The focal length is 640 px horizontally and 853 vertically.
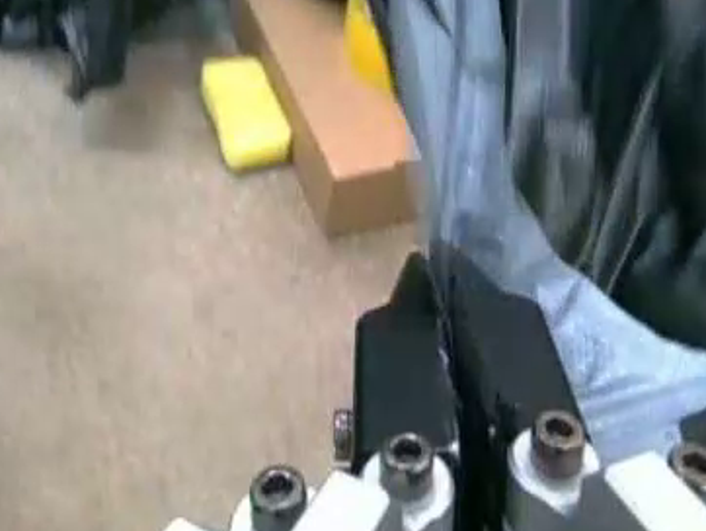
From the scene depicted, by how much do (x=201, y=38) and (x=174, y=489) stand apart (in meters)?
0.434

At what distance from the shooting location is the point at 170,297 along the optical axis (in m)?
0.539

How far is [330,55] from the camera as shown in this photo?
68.5 centimetres

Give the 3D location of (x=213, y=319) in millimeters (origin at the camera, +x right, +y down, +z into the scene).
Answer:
(-119, 34, 538)

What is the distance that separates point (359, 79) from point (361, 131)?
65mm

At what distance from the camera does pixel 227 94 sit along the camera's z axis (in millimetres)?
657

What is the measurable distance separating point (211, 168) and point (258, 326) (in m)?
0.153

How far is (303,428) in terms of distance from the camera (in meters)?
0.503

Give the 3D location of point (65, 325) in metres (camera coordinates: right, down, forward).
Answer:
(-0.227, 0.035, 0.500)

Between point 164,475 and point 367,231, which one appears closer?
point 164,475

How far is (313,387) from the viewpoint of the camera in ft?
1.734

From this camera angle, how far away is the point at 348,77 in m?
0.674

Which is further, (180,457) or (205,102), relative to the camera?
(205,102)

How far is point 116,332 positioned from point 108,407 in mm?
54

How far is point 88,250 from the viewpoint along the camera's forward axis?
545 millimetres

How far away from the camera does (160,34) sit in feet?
2.385

